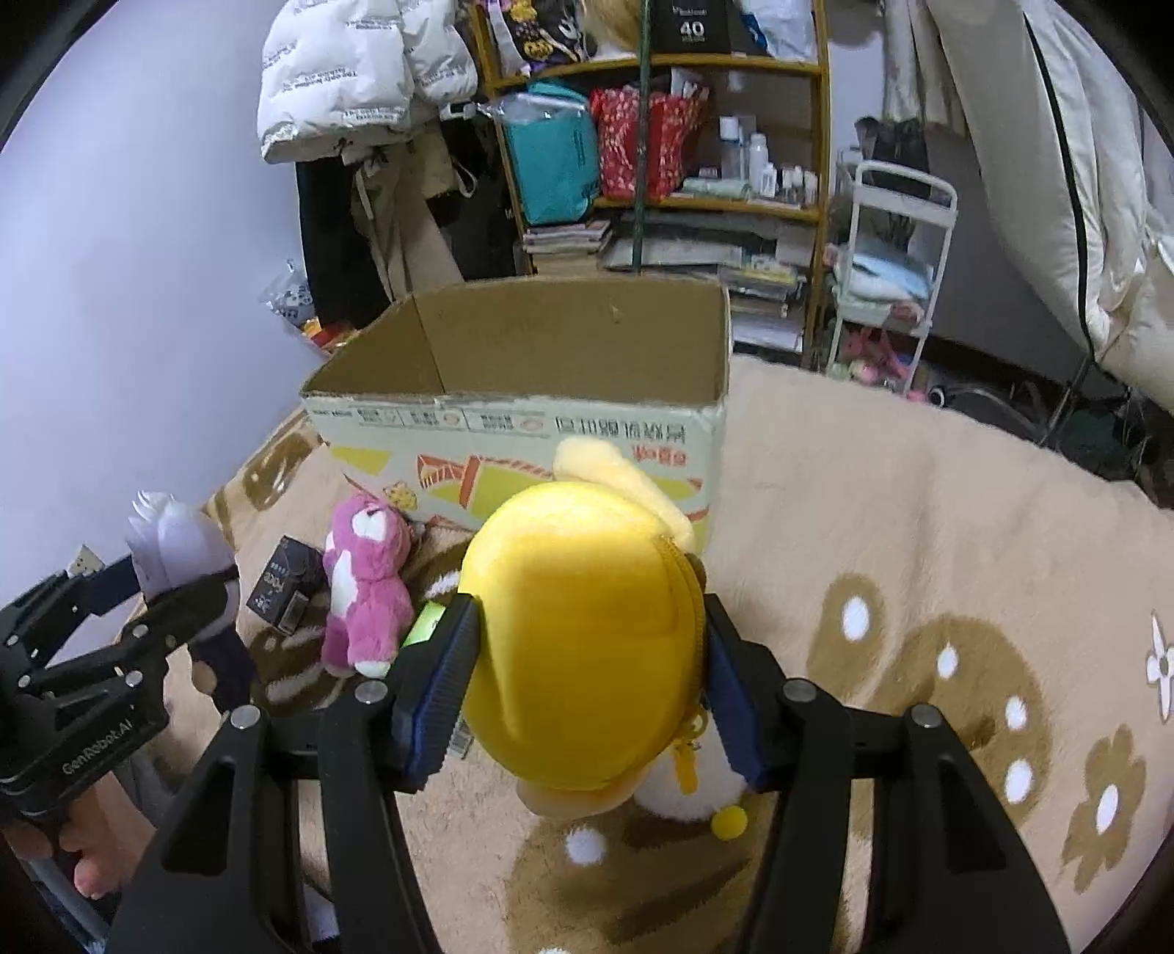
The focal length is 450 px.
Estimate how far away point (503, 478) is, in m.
0.240
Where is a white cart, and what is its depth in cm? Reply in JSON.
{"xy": [896, 243], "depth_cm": 71.9}
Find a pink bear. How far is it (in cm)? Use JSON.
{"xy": [367, 580], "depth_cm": 23.2}
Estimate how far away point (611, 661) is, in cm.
9.9
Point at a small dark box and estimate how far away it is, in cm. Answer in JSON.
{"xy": [283, 584], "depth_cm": 25.7}
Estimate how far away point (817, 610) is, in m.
0.232
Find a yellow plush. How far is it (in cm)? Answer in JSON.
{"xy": [580, 639], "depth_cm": 10.1}
